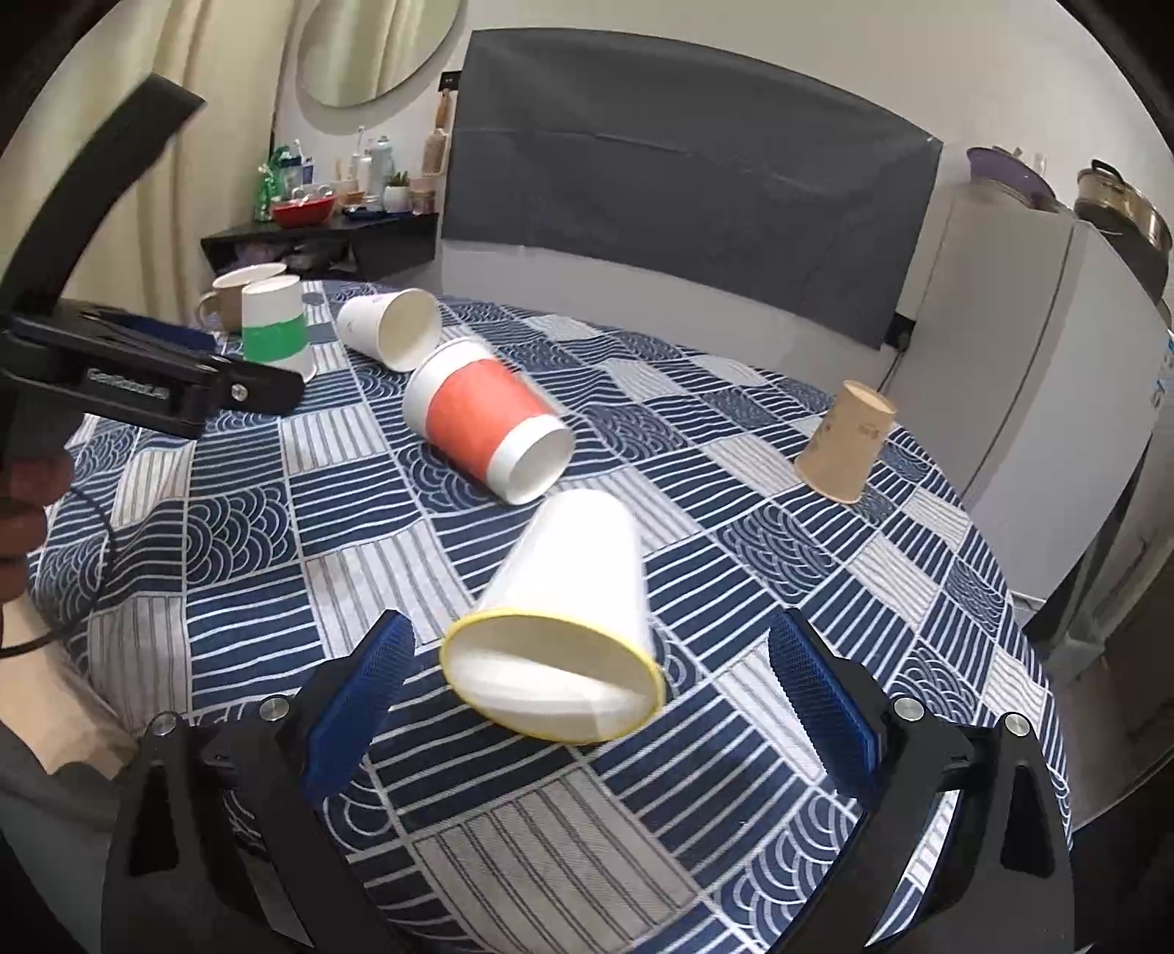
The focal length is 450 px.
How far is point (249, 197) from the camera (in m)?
0.84
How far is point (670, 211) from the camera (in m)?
0.87
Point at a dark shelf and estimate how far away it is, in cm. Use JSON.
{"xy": [323, 235], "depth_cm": 76.6}
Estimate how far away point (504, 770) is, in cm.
14.4
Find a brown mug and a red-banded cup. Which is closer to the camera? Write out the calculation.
Brown mug: at (235, 294), depth: about 35.7 cm
Red-banded cup: at (489, 423), depth: about 23.7 cm
Compare the depths: 23.7 < 35.7
Closer to the camera: red-banded cup
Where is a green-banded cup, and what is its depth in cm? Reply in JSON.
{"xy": [276, 327], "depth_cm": 28.5}
